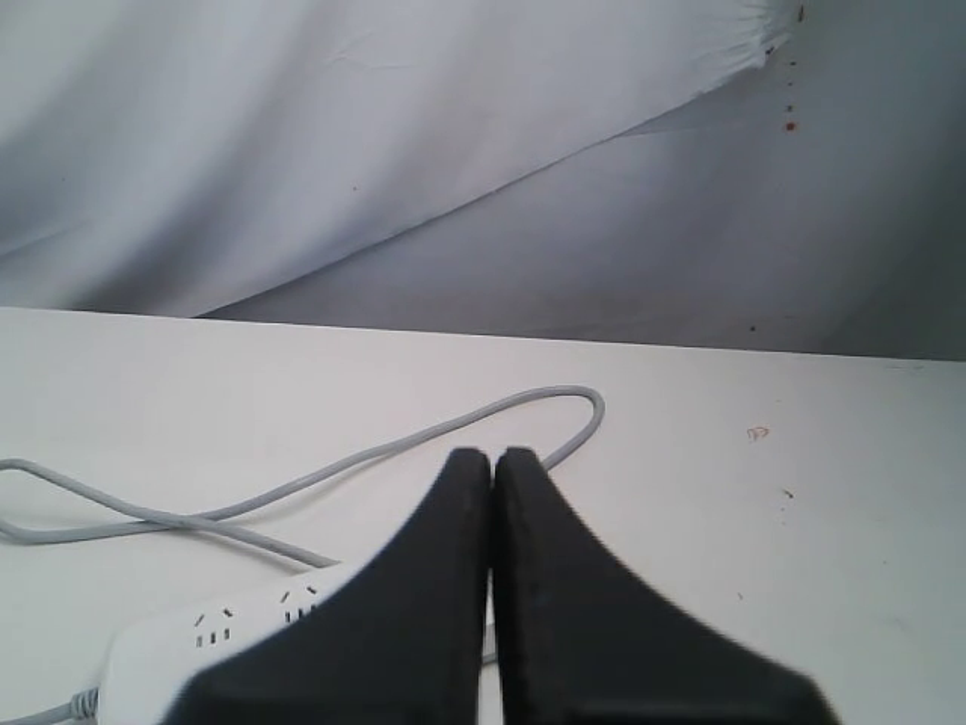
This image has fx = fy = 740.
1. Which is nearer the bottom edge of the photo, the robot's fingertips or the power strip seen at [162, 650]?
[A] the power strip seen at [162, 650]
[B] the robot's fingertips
A
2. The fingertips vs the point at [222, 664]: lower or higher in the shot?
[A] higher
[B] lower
A
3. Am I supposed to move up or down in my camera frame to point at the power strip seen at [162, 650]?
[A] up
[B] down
B
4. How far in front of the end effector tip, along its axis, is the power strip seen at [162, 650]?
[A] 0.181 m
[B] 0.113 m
A
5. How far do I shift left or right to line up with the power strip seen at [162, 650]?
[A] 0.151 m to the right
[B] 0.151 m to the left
B
